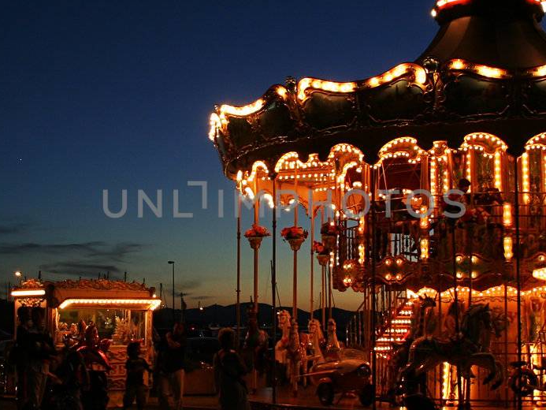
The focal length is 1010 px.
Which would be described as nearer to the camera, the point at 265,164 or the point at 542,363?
the point at 542,363

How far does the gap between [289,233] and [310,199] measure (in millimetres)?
877

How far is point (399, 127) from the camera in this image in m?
15.0

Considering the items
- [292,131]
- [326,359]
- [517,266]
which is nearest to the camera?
[517,266]

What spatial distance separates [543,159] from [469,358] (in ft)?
16.0

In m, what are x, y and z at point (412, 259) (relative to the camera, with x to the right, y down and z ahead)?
(2.33, 0.92, 16.83)

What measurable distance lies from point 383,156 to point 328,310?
5582mm

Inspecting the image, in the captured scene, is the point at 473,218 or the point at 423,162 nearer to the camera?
the point at 473,218

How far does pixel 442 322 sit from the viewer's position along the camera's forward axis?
16.0 meters

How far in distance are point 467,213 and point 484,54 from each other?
314 centimetres

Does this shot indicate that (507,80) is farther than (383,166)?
No

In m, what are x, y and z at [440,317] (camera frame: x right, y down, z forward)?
(2.66, 1.78, 15.92)

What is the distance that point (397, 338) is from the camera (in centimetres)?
1737

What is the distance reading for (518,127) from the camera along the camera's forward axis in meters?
14.5

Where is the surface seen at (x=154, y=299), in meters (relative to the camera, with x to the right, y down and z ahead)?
(-3.76, 3.00, 32.14)

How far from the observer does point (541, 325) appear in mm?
16802

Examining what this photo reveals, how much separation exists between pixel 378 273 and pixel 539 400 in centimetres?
363

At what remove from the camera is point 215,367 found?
37.9ft

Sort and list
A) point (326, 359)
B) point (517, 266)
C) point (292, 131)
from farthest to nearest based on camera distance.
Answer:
point (326, 359) → point (292, 131) → point (517, 266)

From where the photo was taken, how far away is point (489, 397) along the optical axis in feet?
50.7

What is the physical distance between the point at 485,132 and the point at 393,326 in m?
4.53

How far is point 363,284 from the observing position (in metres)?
17.8

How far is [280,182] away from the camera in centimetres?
2098
